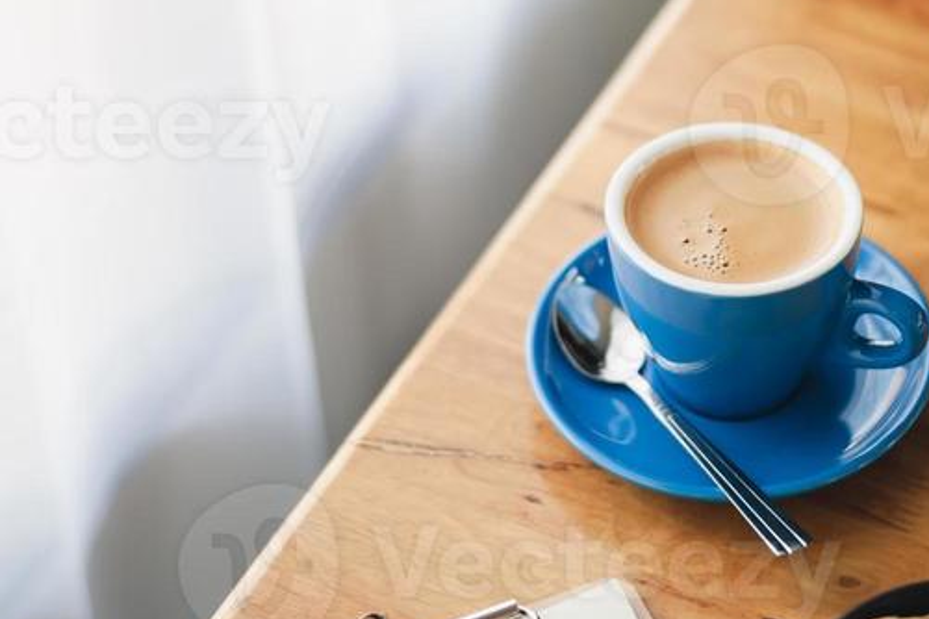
Operator: Say the depth of the blue coffee cup at (764, 314).
A. 155 cm
B. 93 cm
Robot: B.
Operator: How do the spot at (725, 30) and the metal spoon at (623, 364) compare, which is closer to the camera?
A. the spot at (725, 30)
B. the metal spoon at (623, 364)
Robot: B.
Operator: I want to know how far the blue saucer at (757, 443) is from the camera.
A. 194 cm
B. 49 cm
C. 24 cm
D. 97 cm
Robot: D.
Operator: How far away does the spot at (379, 275) sit from the point where this was shot?
A. 131 cm
B. 70 cm
Robot: A.
Operator: Distance of the spot at (731, 91) from the lens?
A. 30 cm
B. 15 cm
C. 58 cm
D. 114 cm
Robot: D.
Operator: Distance of the spot at (173, 56) from the lens?
A. 105 cm
B. 67 cm
Robot: A.
Operator: Based on this photo, what's the distance between the blue saucer at (757, 443) and the blue coffee cup at (764, 314)?
A. 10 cm
B. 4 cm
C. 3 cm
D. 6 cm
Robot: D.
